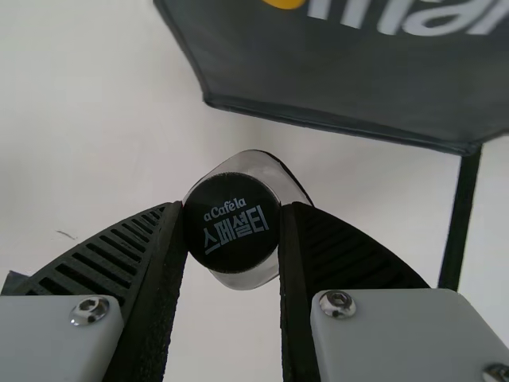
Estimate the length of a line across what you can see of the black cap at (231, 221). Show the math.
Physical span ≈ 3.6 cm
Edges: (231, 173), (231, 272)
Apparent span = 272 − 173 = 99 px
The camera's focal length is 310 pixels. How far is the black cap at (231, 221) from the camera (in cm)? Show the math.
Distance = focal length × physical span ÷ apparent span = 310 × 3.6 ÷ 99 = 11.3 cm
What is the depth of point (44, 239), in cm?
35.2
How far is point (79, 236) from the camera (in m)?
0.349
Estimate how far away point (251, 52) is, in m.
0.224
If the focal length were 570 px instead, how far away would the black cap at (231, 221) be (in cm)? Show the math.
Distance = focal length × physical span ÷ apparent span = 570 × 3.6 ÷ 99 = 20.7 cm
